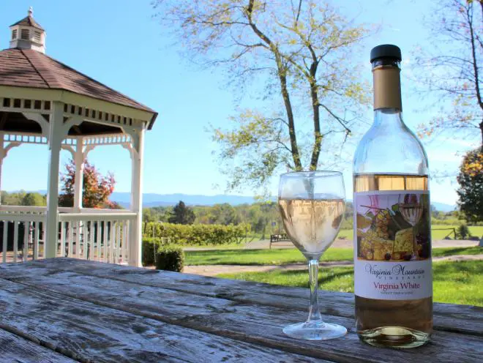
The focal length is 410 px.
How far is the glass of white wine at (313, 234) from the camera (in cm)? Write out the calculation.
Opposite edges: (311, 171), (314, 340)
Actual size ~ 38.2 cm
Size in the image = sqrt((314 - 311)**2 + (340 - 171)**2) = 169 px
Distance from the camera = focal length * actual size / size in the image = 410 * 38.2 / 169 = 92.7 cm
